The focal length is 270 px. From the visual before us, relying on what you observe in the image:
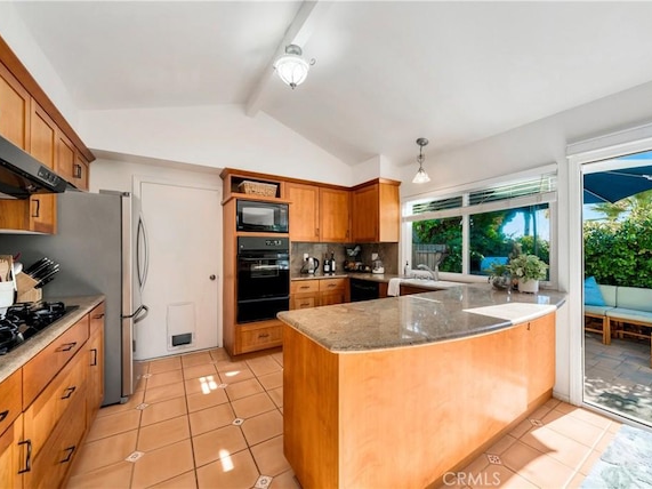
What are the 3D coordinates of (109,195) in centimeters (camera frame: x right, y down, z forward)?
(-175, -39, 229)

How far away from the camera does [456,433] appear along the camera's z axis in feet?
4.70

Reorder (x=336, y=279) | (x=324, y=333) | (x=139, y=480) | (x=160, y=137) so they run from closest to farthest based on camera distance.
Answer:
1. (x=324, y=333)
2. (x=139, y=480)
3. (x=160, y=137)
4. (x=336, y=279)

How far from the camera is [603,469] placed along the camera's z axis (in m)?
1.56

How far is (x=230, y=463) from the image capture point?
171 centimetres

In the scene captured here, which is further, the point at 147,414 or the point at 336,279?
the point at 336,279

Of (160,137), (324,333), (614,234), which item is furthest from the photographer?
(160,137)

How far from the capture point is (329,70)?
8.53 feet

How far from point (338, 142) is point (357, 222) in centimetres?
118

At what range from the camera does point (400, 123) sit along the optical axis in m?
3.10

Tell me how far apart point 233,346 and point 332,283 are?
149 centimetres

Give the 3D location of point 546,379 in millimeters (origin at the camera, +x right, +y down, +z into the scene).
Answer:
(1790, 1095, 2134)

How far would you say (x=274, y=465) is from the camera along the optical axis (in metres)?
1.68

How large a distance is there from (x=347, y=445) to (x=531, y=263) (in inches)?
83.6

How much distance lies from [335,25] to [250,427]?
3116mm

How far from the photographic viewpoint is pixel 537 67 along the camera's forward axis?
2.01m

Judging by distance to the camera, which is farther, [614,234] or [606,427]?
[614,234]

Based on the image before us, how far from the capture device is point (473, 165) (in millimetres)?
3056

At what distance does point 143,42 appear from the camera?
6.72ft

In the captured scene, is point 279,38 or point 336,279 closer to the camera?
point 279,38

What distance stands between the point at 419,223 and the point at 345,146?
152cm

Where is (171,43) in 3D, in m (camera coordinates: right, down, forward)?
(-1.16, -1.52, 2.12)

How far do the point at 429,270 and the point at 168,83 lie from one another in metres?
3.44
